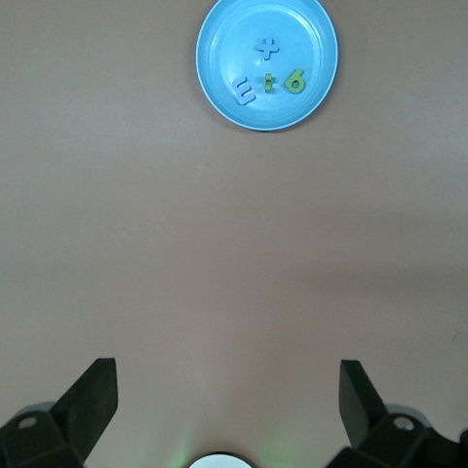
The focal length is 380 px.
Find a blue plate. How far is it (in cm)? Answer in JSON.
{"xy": [266, 53], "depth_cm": 54.2}
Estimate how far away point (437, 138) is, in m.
0.56
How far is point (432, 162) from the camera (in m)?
0.57
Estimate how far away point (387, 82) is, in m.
0.55
